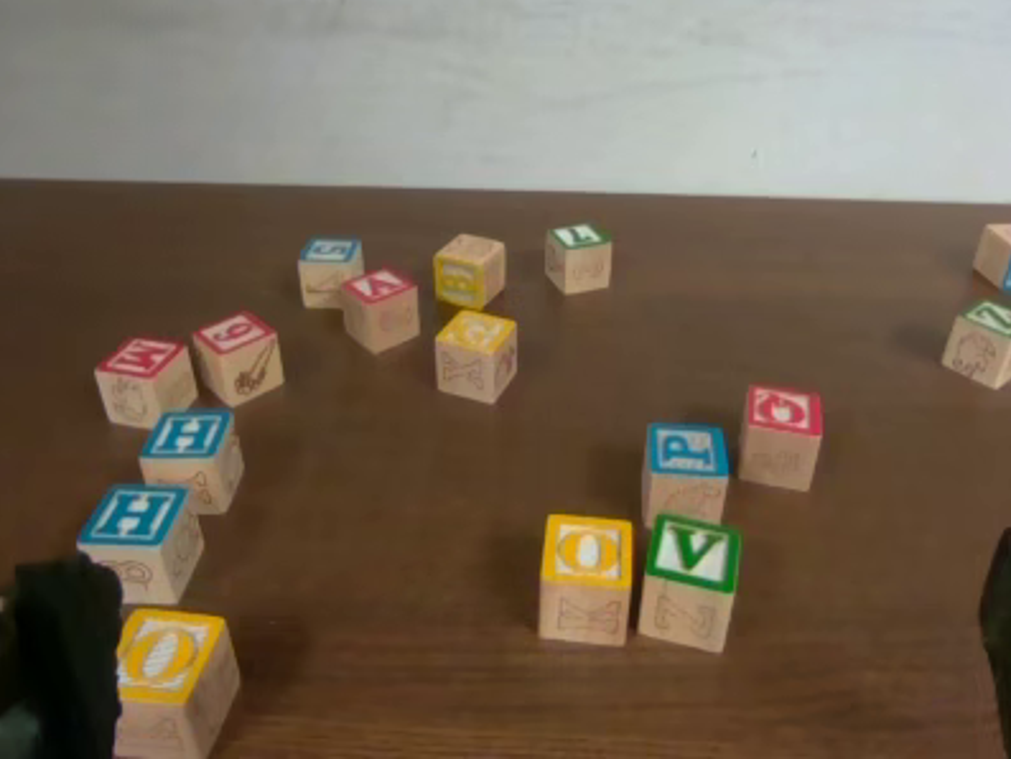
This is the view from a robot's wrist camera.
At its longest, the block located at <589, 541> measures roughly 4.2 centimeters.
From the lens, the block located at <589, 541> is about 28.4 centimeters away.
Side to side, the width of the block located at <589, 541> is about 2.8 centimeters.
